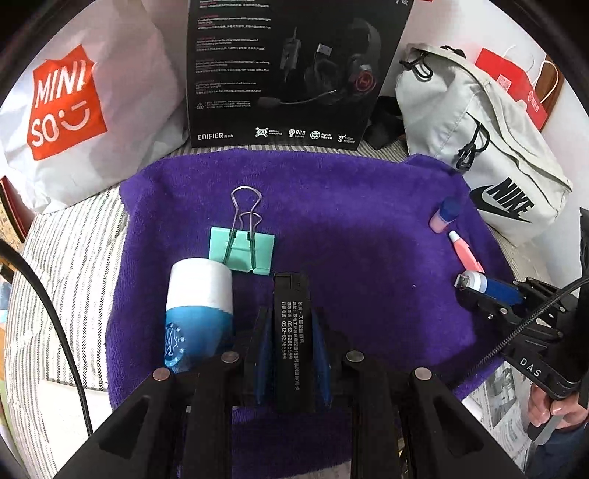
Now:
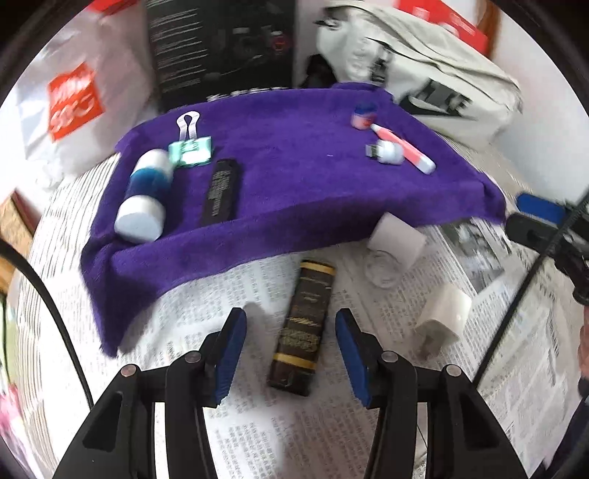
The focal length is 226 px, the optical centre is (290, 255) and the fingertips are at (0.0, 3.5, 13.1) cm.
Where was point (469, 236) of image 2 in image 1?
[502, 372]
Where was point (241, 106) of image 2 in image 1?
[309, 171]
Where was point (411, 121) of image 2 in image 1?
[483, 228]
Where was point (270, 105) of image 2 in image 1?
[345, 177]
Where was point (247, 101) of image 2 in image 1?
[317, 165]
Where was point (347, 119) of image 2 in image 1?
[424, 214]
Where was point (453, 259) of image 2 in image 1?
[485, 403]
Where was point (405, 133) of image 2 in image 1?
[474, 243]
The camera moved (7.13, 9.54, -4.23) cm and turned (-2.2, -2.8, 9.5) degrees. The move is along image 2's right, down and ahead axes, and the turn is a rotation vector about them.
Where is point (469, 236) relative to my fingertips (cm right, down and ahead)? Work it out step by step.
In image 1: (502, 372)
Lens distortion: too large to triangulate
Estimated depth ≈ 16.3 cm
Right of the camera ≈ 16.9 cm
Down from the camera ≈ -1.8 cm
From the fingertips = (right, down, depth) - fingertips = (16.9, -1.8, 16.3) - (0.0, 3.5, 13.1) = (16.9, -5.3, 3.2) cm
Between the fingers? no
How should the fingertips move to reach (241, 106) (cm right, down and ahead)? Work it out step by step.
In image 1: (309, 171)
Lens distortion: too large to triangulate
Estimated depth ≈ 22.1 cm
Right of the camera ≈ -5.9 cm
Down from the camera ≈ -17.7 cm
From the fingertips = (right, down, depth) - fingertips = (-5.9, -17.7, 22.1) - (0.0, 3.5, 13.1) = (-5.9, -21.2, 9.0) cm
Between the fingers? no
